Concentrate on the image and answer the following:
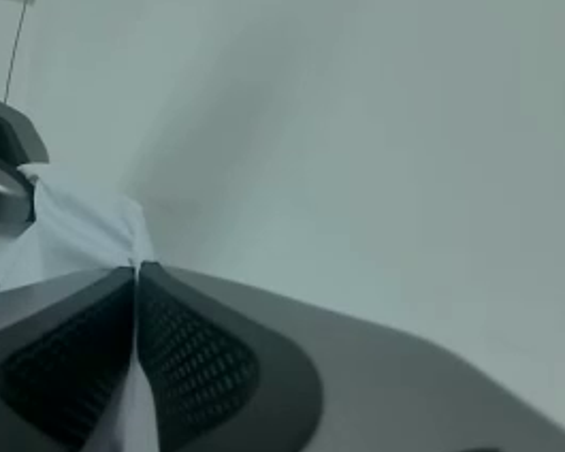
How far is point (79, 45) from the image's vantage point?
2.070 ft

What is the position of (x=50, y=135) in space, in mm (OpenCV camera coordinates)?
(-662, -232, 748)

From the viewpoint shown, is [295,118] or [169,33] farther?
[169,33]

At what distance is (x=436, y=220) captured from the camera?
365 mm

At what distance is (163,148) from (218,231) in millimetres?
186

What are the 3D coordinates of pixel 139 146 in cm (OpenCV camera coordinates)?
(-27.2, -14.7, 57.7)

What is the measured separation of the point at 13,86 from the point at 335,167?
3.411ft

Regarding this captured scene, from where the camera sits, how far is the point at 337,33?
0.368m

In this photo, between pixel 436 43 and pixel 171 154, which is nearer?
pixel 436 43

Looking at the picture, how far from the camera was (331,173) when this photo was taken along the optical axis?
1.355 feet

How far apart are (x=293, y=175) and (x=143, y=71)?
374 millimetres

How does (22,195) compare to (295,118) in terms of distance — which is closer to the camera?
(22,195)

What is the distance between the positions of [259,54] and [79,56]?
22.12 inches

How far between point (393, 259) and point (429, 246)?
4.2cm

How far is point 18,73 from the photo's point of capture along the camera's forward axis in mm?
725

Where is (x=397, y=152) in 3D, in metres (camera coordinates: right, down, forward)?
(0.129, -0.074, 0.371)

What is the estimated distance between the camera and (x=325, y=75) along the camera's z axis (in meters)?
0.389

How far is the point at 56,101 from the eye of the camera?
0.714 metres

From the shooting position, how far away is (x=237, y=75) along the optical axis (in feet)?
1.470

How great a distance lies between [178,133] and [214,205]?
0.145 metres

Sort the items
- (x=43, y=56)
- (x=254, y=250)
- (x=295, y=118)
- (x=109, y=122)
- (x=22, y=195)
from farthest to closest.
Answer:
(x=43, y=56) → (x=109, y=122) → (x=254, y=250) → (x=295, y=118) → (x=22, y=195)

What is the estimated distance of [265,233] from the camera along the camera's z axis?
473 mm

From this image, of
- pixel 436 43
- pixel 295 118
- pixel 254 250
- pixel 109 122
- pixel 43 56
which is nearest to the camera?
pixel 436 43
